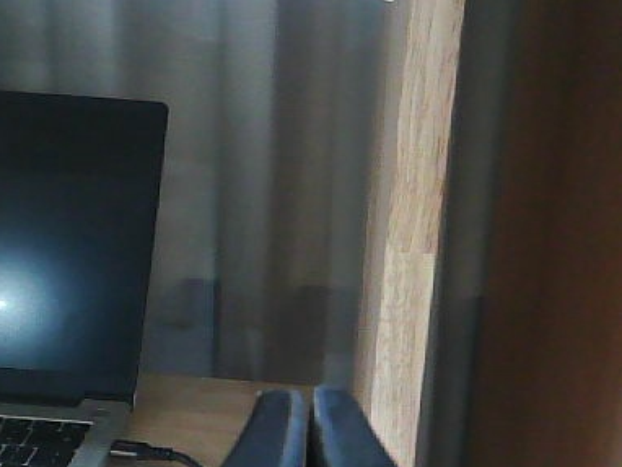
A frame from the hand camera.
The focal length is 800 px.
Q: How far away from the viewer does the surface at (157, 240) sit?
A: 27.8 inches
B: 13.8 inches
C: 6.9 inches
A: A: 27.8 inches
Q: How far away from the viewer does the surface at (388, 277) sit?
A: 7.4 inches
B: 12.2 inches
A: B: 12.2 inches
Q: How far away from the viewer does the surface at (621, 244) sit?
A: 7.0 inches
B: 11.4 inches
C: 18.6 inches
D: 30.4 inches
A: C: 18.6 inches
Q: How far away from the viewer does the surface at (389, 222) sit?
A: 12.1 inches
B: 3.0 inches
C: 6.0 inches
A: A: 12.1 inches
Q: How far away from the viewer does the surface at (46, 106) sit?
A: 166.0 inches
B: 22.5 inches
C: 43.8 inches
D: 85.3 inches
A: B: 22.5 inches
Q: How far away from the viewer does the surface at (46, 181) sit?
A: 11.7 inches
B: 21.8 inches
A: B: 21.8 inches
